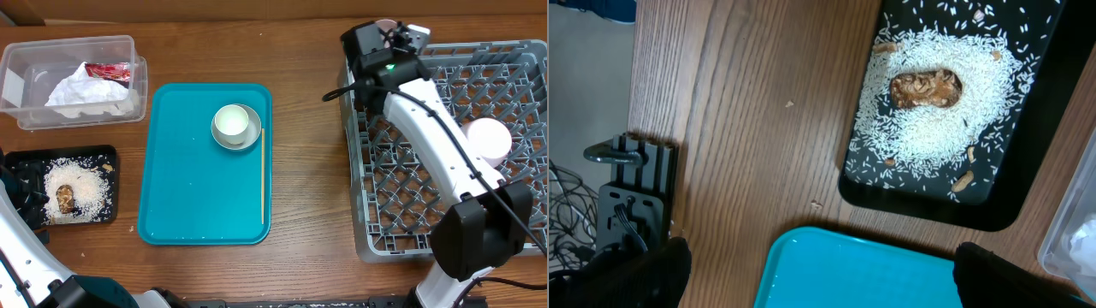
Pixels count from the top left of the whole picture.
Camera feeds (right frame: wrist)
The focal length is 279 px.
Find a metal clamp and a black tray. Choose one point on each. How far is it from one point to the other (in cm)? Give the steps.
Metal clamp: pixel (613, 154), depth ≈ 28.2 cm
Black tray: pixel (1036, 128), depth ≈ 27.8 cm
Difference in the image plane ≈ 43.2 cm
Depth difference = 28.2 - 27.8 = 0.4 cm
Straight-line distance = √(difference in the image plane² + depth difference²) = √(43.2² + 0.4²) = 43.2 cm
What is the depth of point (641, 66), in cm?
28.0
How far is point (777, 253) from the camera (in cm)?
33.5
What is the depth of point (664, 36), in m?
0.272
